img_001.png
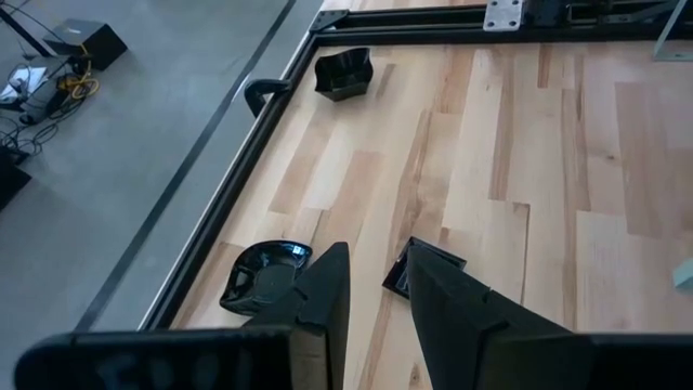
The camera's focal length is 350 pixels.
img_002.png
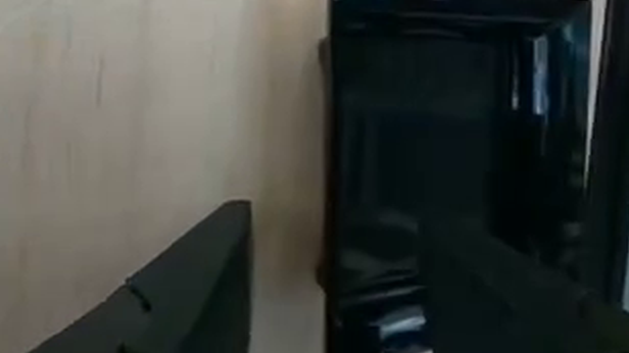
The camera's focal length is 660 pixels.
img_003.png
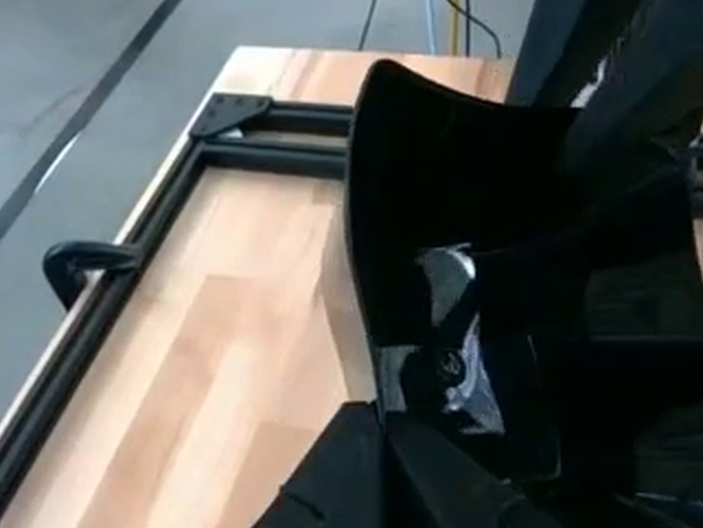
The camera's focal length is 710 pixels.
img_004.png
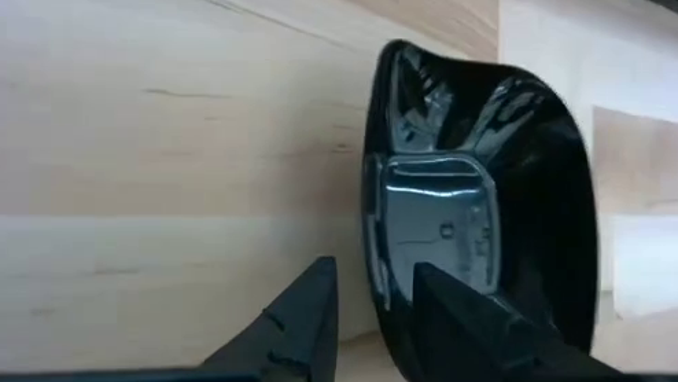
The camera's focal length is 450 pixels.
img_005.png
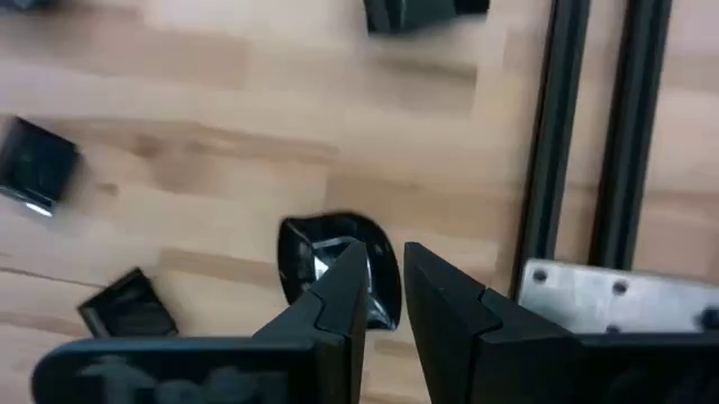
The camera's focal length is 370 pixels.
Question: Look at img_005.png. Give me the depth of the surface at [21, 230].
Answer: Maybe 30.9 cm.

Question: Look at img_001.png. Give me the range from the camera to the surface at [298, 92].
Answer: 57.4 cm.

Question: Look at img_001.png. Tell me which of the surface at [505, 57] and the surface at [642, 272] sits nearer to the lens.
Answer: I'd say the surface at [642, 272].

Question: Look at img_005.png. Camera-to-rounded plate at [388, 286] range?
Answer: It's roughly 26.3 cm from the lens.

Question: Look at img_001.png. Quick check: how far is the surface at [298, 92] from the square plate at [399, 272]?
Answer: About 35.5 cm apart.

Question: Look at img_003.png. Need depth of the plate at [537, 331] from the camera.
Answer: Close to 15.3 cm.

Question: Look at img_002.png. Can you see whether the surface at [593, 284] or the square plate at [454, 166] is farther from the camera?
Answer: The farther one is the surface at [593, 284].

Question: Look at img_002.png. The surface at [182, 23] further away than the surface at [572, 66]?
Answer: no

